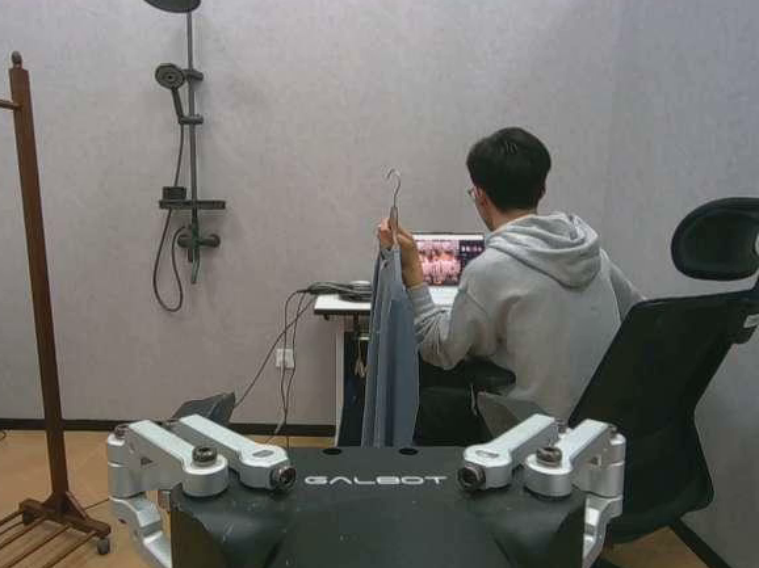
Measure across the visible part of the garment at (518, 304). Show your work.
Physical size ≈ 39.7 cm
Opposite edges: (486, 358), (574, 216)
Apparent size = √((574 - 486)² + (358 - 216)²) = 167 px
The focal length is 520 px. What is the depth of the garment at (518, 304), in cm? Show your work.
Depth = focal length · physical size / apparent size = 520 · 39.7 / 167 = 123.6 cm
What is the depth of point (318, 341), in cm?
241.3
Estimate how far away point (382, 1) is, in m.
2.179
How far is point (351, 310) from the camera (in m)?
1.874
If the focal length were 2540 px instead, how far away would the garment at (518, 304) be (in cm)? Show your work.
Depth = focal length · physical size / apparent size = 2540 · 39.7 / 167 = 603.8 cm
